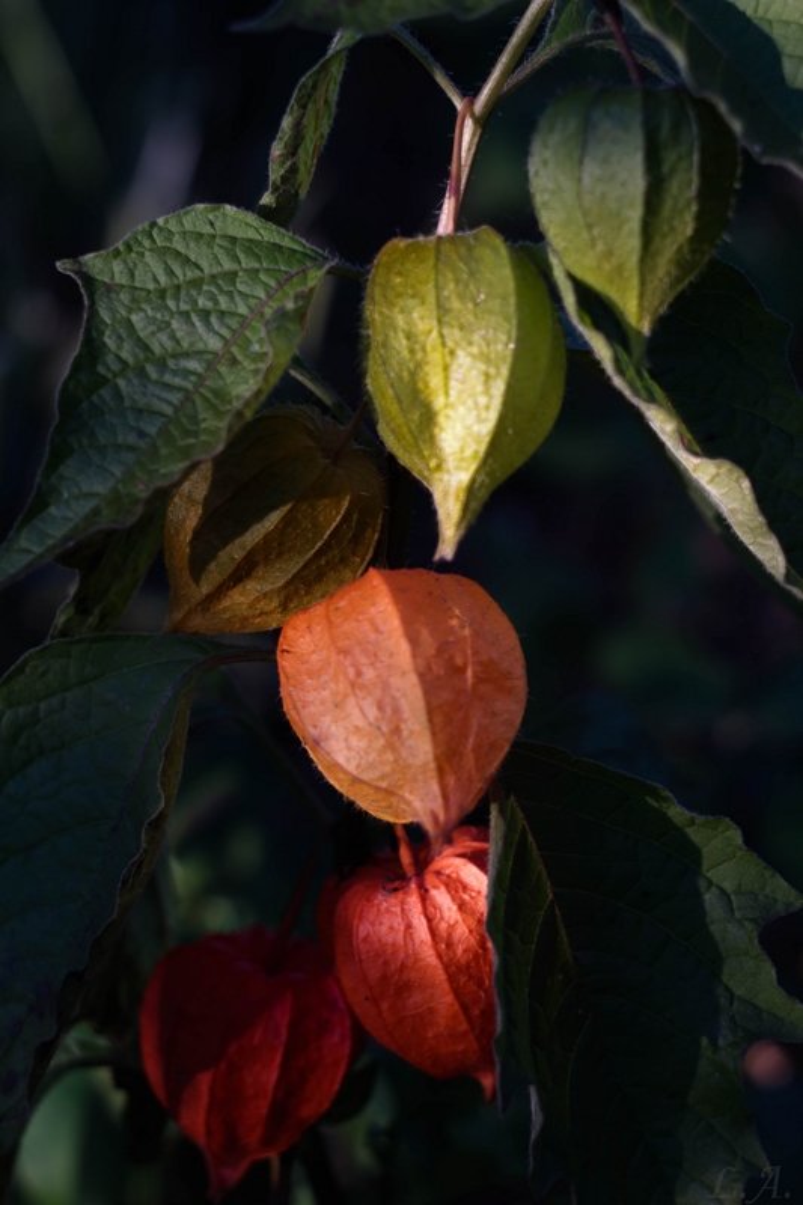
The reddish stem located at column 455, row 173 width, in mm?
2 mm
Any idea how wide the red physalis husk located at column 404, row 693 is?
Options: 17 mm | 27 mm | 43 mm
43 mm
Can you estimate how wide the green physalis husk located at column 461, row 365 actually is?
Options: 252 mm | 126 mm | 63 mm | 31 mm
31 mm
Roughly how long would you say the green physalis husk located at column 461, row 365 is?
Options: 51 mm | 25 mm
51 mm
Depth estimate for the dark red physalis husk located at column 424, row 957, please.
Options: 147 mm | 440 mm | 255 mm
440 mm
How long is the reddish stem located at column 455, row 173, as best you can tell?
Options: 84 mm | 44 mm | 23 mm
23 mm
